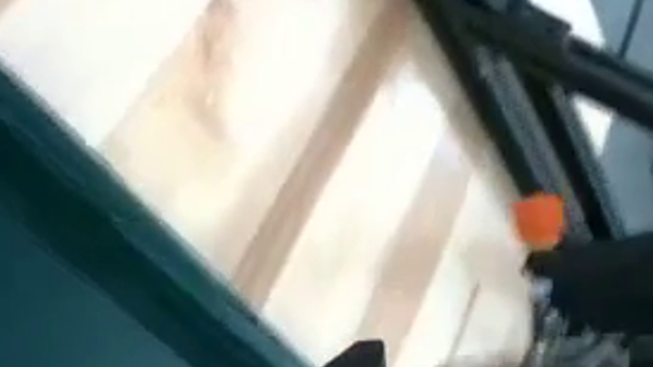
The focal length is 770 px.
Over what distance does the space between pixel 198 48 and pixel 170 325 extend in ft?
0.313

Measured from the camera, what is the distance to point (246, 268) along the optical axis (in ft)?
0.957

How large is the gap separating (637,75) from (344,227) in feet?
0.547

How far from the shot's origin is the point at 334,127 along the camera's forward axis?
1.096 ft

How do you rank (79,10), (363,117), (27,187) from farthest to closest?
1. (363,117)
2. (79,10)
3. (27,187)

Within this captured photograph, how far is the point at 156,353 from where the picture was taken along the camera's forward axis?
0.850 ft

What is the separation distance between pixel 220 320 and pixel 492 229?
0.219 meters

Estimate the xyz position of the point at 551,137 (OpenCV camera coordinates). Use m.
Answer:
(0.140, -0.029, 0.469)

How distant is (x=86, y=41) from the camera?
0.812ft

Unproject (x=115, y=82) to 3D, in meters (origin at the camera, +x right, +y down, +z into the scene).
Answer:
(-0.064, -0.031, 0.254)

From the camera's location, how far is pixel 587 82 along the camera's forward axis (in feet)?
1.218

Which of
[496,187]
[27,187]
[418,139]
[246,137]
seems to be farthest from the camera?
[496,187]

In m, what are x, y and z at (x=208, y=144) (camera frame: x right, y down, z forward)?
(-0.040, -0.013, 0.281)

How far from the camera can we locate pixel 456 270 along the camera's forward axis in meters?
0.405

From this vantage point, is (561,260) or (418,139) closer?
(561,260)

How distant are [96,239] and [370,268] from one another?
0.144 meters

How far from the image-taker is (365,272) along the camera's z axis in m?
0.346

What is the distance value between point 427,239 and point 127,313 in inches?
6.94

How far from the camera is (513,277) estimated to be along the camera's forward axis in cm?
45.4

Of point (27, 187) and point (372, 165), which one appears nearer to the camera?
point (27, 187)

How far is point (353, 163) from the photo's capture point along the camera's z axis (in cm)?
34.3

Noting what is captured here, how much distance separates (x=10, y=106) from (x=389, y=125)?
19.3 centimetres
